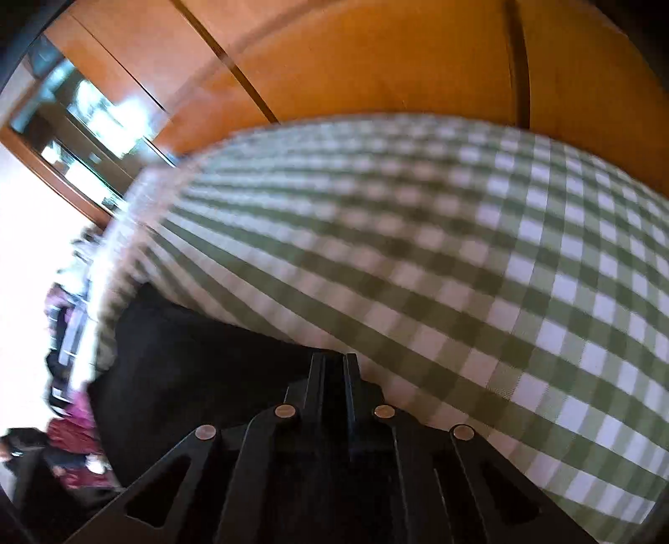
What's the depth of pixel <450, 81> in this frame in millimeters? ~174 mm.
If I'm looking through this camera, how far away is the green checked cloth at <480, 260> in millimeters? ~152 mm.
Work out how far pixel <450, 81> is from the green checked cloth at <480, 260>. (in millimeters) ~189 mm.
